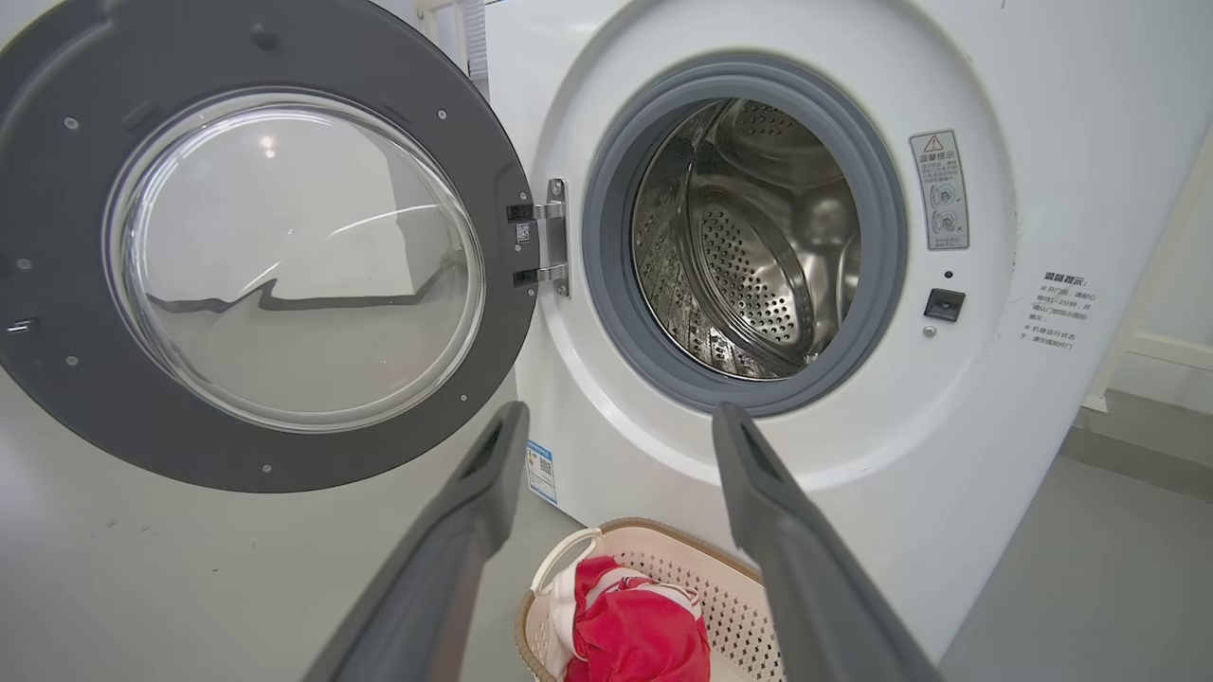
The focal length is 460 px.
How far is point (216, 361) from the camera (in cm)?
40.7
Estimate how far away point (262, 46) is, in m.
0.355
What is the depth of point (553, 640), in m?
0.523
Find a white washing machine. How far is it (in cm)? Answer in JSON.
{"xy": [267, 259], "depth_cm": 39.9}
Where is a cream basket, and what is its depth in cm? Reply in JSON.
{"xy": [646, 546], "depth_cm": 61.2}
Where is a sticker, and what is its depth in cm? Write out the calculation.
Position in the image: (936, 154)
Opposite edges: (932, 133), (951, 248)
Size in pixels = √((951 - 932)² + (248 - 133)²) = 117 px
Real size ≈ 8.2 cm
Depth = focal length · real size / size in pixels = 460 · 8.2 / 117 = 32.2 cm
